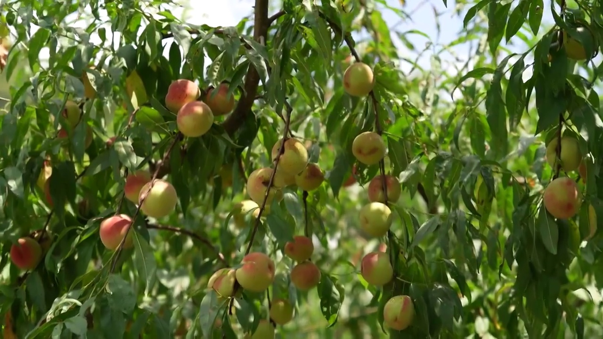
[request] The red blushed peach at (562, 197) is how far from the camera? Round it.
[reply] 5 feet
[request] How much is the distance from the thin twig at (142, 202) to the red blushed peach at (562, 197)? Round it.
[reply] 2 feet
